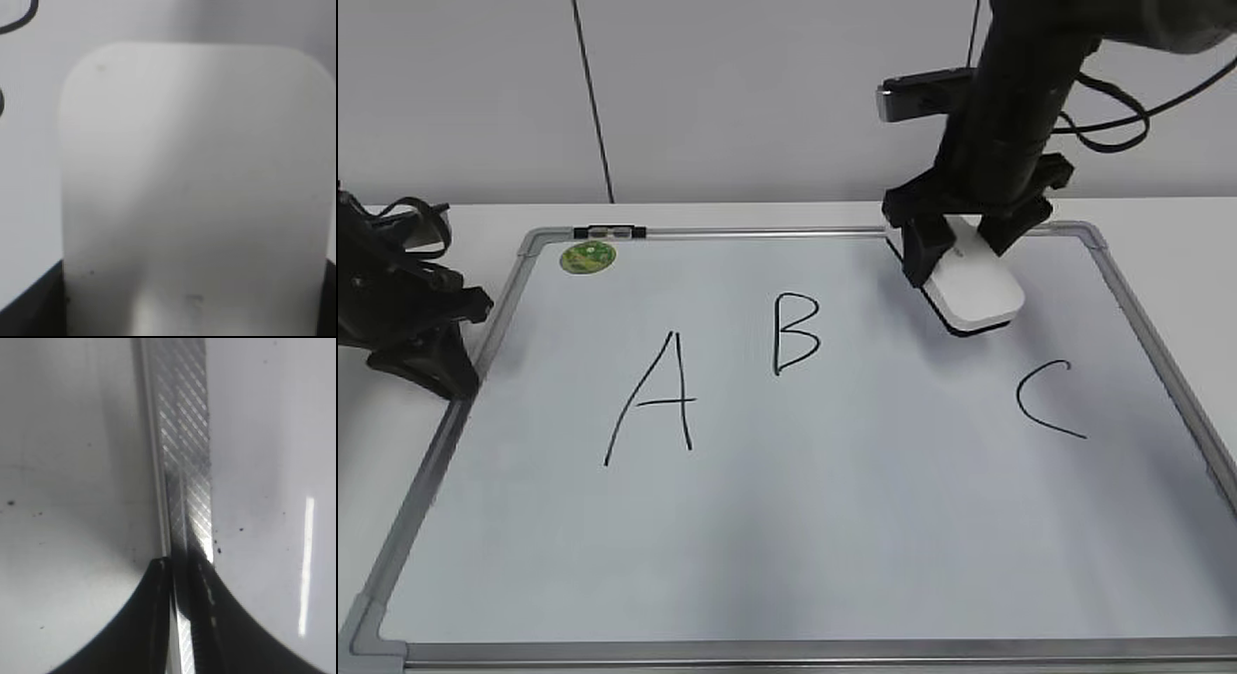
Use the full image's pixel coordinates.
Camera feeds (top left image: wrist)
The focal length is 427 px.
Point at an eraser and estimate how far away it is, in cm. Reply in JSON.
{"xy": [196, 227], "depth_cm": 9.6}
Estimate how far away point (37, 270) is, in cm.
23.0
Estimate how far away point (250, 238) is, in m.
0.097
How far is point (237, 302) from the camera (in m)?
0.099
